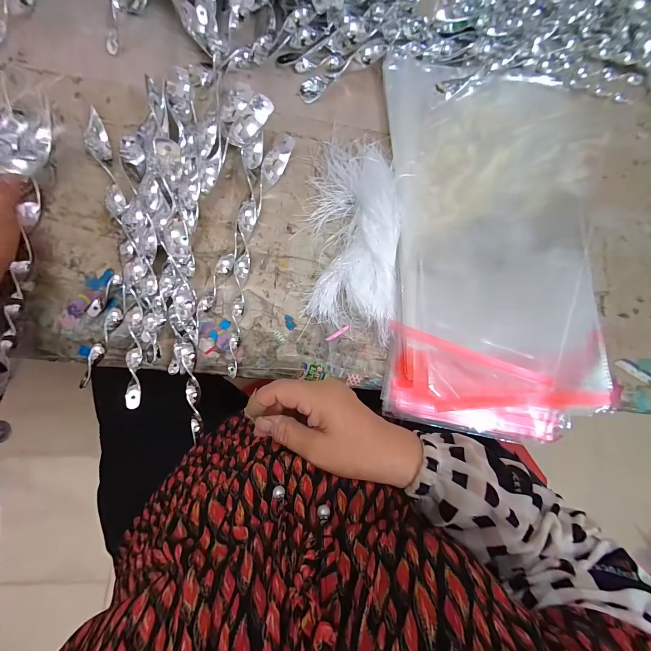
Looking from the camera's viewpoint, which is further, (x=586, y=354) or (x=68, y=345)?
(x=586, y=354)

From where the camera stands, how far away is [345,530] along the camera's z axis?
20.8 centimetres

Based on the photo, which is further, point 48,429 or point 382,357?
point 48,429

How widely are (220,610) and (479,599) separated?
150 millimetres

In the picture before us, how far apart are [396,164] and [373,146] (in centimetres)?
4.1

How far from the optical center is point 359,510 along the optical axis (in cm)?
23.1

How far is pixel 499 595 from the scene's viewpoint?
0.603 ft

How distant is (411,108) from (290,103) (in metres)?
0.149

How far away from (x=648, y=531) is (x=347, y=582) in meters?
1.944

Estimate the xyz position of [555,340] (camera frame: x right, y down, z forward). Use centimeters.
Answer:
(29.0, 1.9, 36.9)

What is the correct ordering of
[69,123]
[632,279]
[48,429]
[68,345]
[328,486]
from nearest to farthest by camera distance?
[328,486], [68,345], [69,123], [632,279], [48,429]

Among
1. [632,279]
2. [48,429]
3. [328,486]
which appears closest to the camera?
[328,486]

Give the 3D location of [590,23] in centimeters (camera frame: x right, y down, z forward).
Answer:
(37.5, -42.6, 42.1)

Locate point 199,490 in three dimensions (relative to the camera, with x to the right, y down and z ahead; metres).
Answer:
(-0.110, 0.144, 0.263)

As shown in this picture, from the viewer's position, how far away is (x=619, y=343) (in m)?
0.404

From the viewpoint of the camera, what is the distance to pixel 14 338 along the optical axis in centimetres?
29.9

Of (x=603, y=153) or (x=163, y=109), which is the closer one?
(x=163, y=109)

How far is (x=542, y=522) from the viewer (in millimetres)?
240

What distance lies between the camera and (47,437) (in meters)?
0.929

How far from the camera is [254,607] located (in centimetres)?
16.6

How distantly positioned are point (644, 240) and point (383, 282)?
1.344ft

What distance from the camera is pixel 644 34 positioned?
43.6 centimetres

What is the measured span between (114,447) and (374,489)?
0.342 meters
